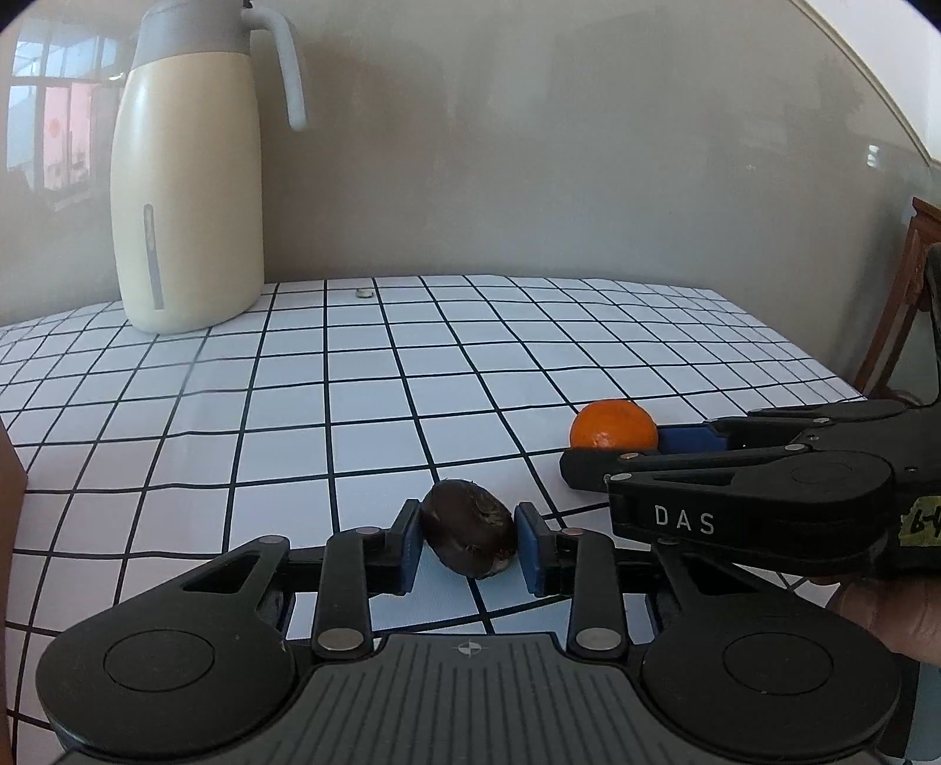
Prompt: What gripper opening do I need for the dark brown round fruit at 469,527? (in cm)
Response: 3.4 centimeters

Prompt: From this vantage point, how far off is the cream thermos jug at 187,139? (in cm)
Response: 21.2 centimeters

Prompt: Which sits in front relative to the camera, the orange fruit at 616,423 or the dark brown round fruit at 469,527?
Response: The dark brown round fruit

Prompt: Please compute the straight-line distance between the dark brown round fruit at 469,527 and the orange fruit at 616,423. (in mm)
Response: 94 millimeters

